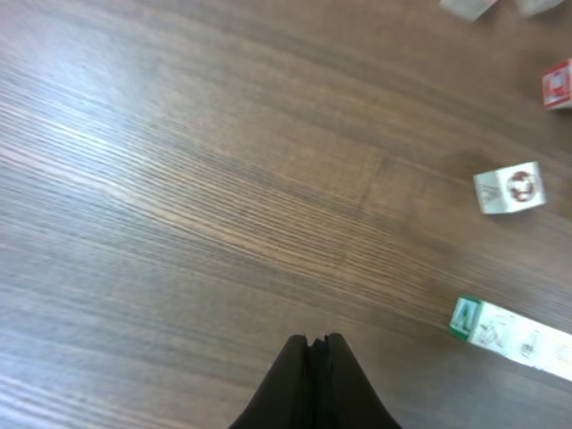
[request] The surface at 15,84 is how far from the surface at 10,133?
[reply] ~0.030 metres
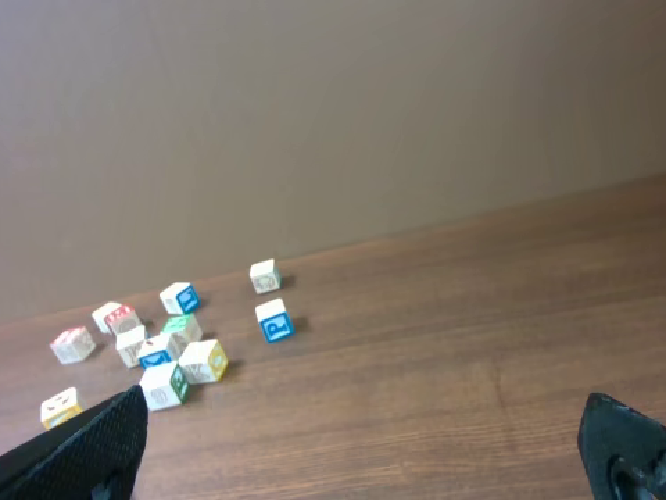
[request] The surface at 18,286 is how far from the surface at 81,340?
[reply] ~0.238 metres
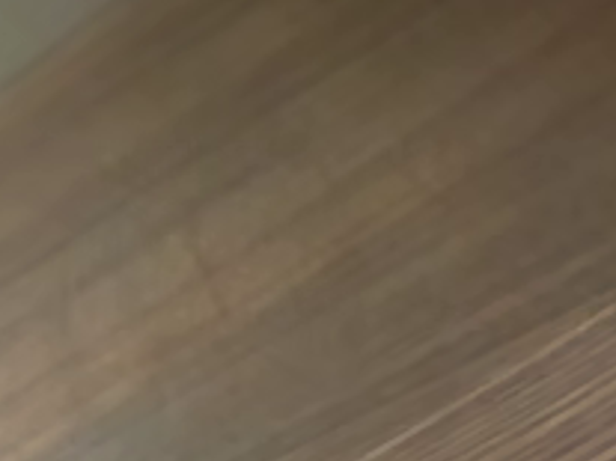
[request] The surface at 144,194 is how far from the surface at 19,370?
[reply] ~0.155 metres
